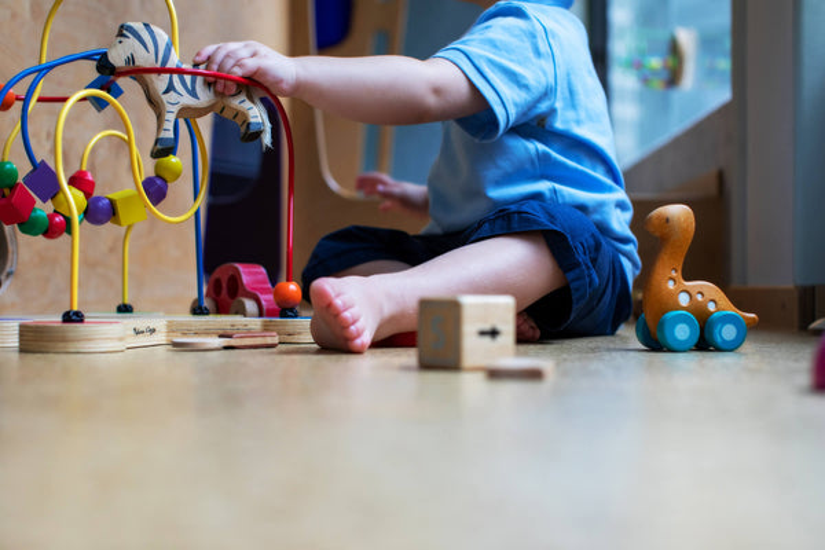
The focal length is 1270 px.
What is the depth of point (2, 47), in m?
1.365
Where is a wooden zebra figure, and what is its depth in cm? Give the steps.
Position in the image: (179, 88)
Edge pixels: (112, 46), (270, 145)
Size in pixels = √((270 - 112)² + (145 - 46)²) = 186 px
Physical size ≈ 16.5 cm
Depth = focal length × physical size / size in pixels = 1270 × 16.5 / 186 = 112.7 cm
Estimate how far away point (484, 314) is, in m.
0.938
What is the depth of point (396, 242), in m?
1.401
